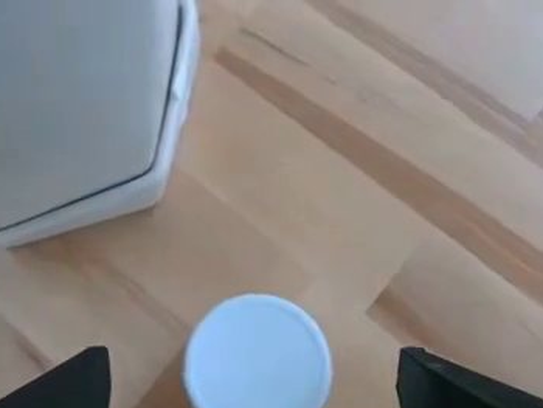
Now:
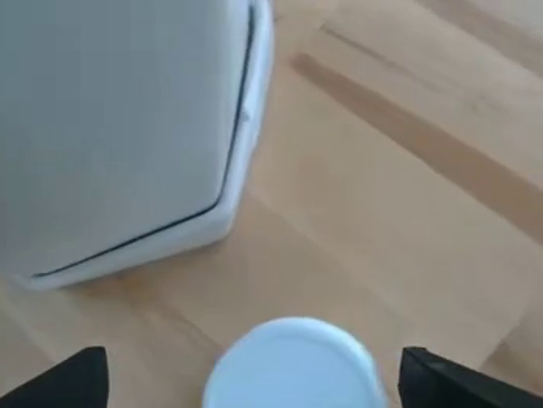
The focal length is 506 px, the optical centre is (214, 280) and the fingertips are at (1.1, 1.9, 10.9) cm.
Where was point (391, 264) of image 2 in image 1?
[299, 226]
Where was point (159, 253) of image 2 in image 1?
[99, 216]
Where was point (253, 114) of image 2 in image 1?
[181, 95]
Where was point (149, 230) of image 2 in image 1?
[90, 191]
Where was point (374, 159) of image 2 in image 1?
[283, 138]
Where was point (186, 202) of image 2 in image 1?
[122, 165]
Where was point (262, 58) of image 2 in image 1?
[190, 49]
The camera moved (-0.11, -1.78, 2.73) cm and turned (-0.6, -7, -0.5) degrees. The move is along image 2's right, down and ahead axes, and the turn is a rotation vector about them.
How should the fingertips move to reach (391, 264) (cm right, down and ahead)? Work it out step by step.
In image 1: (299, 226)
Lens distortion: small
With the camera's turn undone = (299, 226) rotated by (0.6, 7, 0.5) degrees = (365, 220)
Parallax in y = 220 - 264 = -44 px
Pixels from centre = 220 - 280 = -60 px
Depth = (focal length * move down - pixels from centre * move ahead) / parallax = (506 * (-1.78) - (-60) * 2.73) / (-44) = (-900.68 - (-163.8)) / (-44) = -736.88 / (-44) = 16.7 cm
Right of the camera = (x - centre x) * depth / focal length = (391 - 214) * 16.7 / 506 = 5.8 cm
Down from the camera = (y - centre y) * depth / focal length = (264 - 280) * 16.7 / 506 = -0.5 cm
Offset = (right, down, depth) - fingertips = (5.8, -0.5, 16.7) - (1.1, 1.9, 10.9) = (4.7, -2.4, 5.8) cm
Would the fingertips close on that exact spot? no
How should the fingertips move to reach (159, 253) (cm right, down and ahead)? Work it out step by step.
In image 1: (99, 216)
Lens distortion: small
With the camera's turn undone = (99, 216) rotated by (0.6, 7, 0.5) degrees = (163, 211)
Parallax in y = 211 - 253 = -42 px
Pixels from centre = 211 - 280 = -69 px
Depth = (focal length * move down - pixels from centre * move ahead) / parallax = (506 * (-1.78) - (-69) * 2.73) / (-42) = (-900.68 - (-188.37)) / (-42) = -712.31 / (-42) = 17.0 cm
Right of the camera = (x - centre x) * depth / focal length = (159 - 214) * 17.0 / 506 = -1.8 cm
Down from the camera = (y - centre y) * depth / focal length = (253 - 280) * 17.0 / 506 = -0.9 cm
Offset = (right, down, depth) - fingertips = (-1.8, -0.9, 17.0) - (1.1, 1.9, 10.9) = (-2.9, -2.8, 6.1) cm
Would the fingertips close on that exact spot? no
